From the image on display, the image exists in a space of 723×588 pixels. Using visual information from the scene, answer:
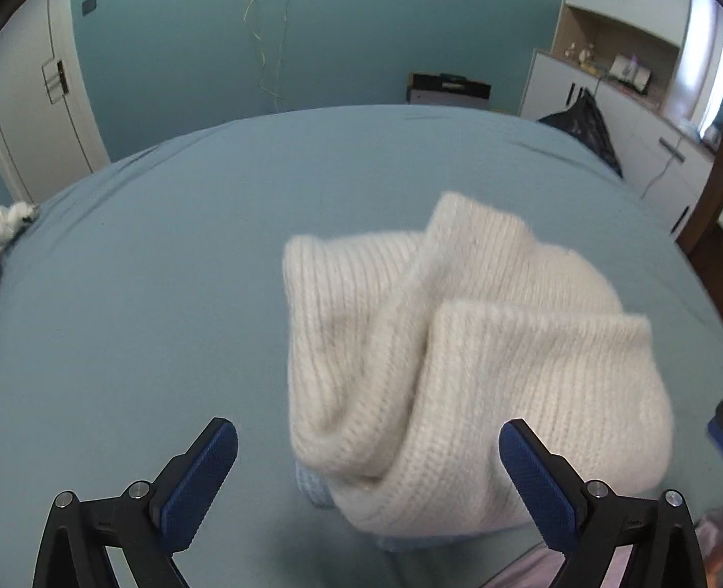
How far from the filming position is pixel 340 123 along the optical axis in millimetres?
639

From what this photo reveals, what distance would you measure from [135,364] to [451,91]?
1.72 meters

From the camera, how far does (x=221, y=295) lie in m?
0.34

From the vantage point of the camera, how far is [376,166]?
0.51 meters

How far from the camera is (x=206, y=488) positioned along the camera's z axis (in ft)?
0.25

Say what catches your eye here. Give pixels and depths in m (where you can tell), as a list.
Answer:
- dark bag [587,127]: 0.960 m
- cream knitted garment [467,352]
- wall [342,39]
- white door [41,105]
- bed [149,258]: 0.383 m

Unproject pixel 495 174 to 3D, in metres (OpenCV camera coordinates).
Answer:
(0.248, -0.229, 0.527)

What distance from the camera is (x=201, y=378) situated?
11.06 inches

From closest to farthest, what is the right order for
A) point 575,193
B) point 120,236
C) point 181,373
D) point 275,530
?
point 275,530, point 181,373, point 120,236, point 575,193

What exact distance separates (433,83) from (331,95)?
0.51 meters

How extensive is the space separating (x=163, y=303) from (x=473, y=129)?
73.3cm

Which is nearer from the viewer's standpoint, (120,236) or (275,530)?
(275,530)

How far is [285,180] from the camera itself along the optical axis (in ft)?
1.60

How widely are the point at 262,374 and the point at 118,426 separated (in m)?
0.18

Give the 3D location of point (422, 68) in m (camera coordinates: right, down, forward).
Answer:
(0.305, -1.186, 1.322)

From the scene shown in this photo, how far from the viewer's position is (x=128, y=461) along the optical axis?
0.718 feet

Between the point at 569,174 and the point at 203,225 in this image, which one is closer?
the point at 203,225

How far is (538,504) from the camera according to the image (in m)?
0.07
